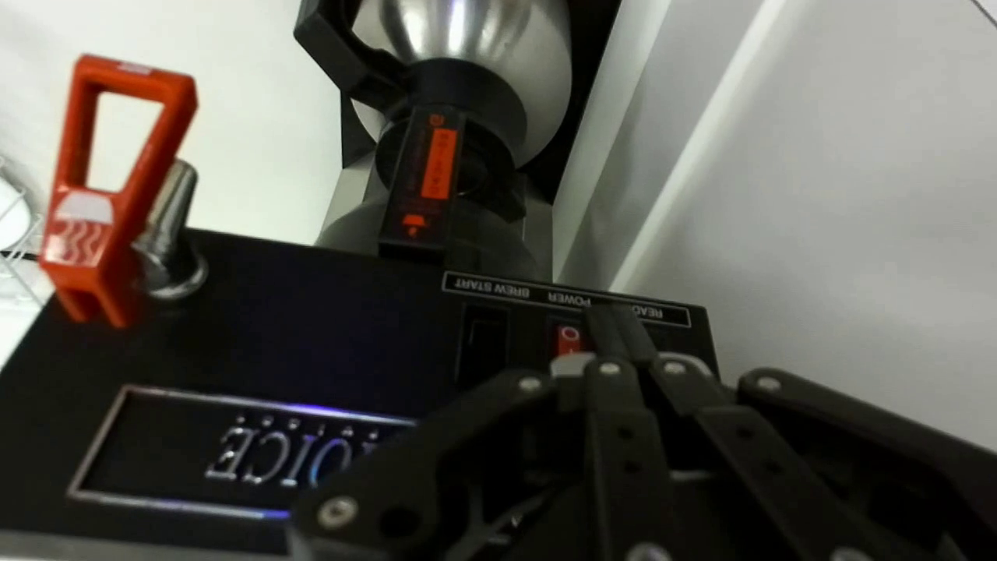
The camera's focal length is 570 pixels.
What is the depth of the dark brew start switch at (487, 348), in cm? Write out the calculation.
Real size ≈ 1.6 cm
Edges: (459, 345), (509, 351)
Size in the image = √((509 − 459)² + (351 − 345)²) = 50 px
Distance from the camera = focal length × real size ÷ size in the image = 570 × 1.6 ÷ 50 = 18.2 cm
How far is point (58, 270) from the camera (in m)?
0.129
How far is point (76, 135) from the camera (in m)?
0.136
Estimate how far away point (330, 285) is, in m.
0.189
